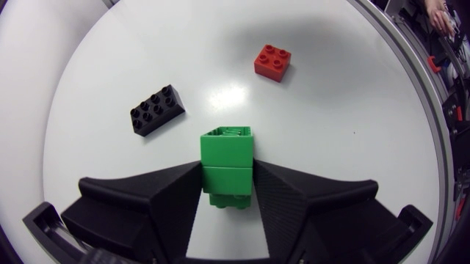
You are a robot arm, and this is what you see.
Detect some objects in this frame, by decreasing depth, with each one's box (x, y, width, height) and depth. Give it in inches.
1. black toy brick: [130, 85, 55, 51], 6.8 in
2. red toy brick: [254, 45, 37, 37], 6.2 in

